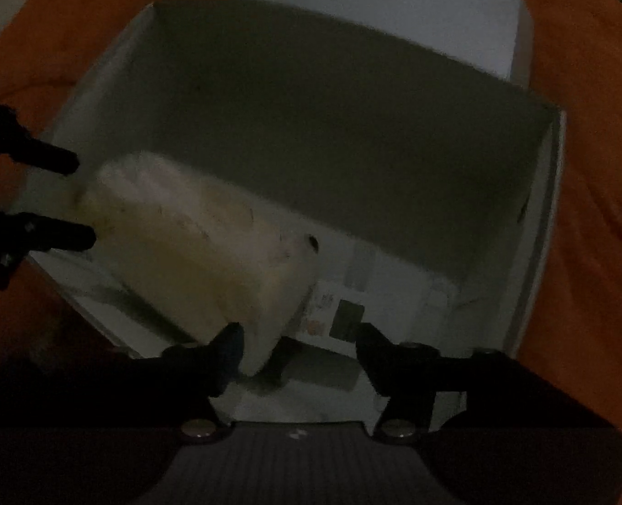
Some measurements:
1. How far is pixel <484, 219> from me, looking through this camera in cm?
28.1
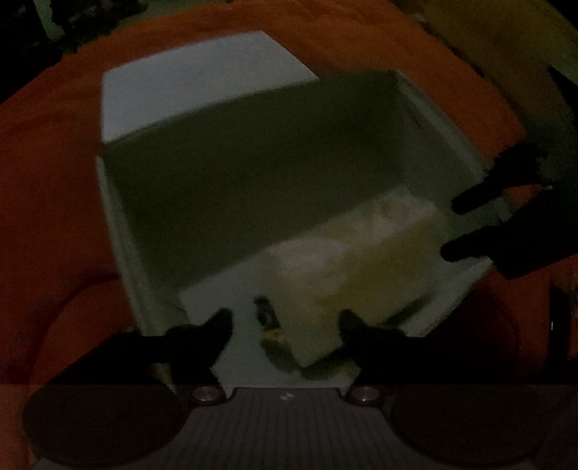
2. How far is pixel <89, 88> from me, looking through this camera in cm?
37.2
